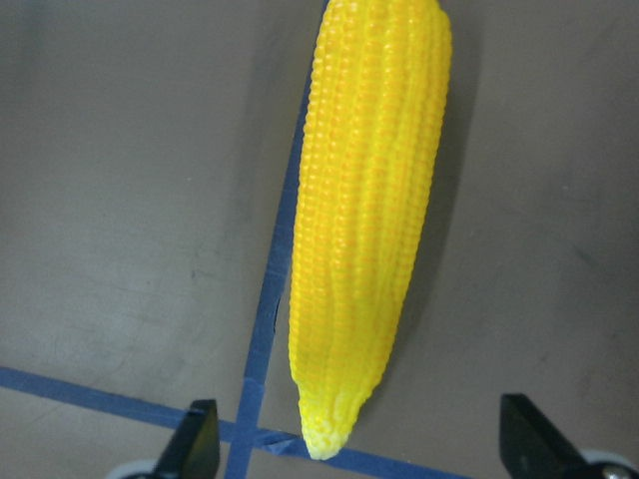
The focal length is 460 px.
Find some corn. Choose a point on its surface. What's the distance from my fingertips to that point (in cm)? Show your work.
Where the fingertips would meet: pixel (356, 407), depth ~ 16.0 cm
Corn: pixel (382, 52), depth ~ 15.5 cm
Forward = object depth - fingertip depth = 15.5 - 16.0 = -0.5 cm
Right of the fingertips ~ 0.9 cm
Down from the fingertips ~ -12.1 cm
Total distance = sqrt(forward**2 + right**2 + down**2) = sqrt((-0.5)**2 + 0.9**2 + (-12.1)**2) = 12.1 cm
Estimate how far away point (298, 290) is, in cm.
17.3
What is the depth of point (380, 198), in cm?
15.9
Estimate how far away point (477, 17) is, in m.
0.194
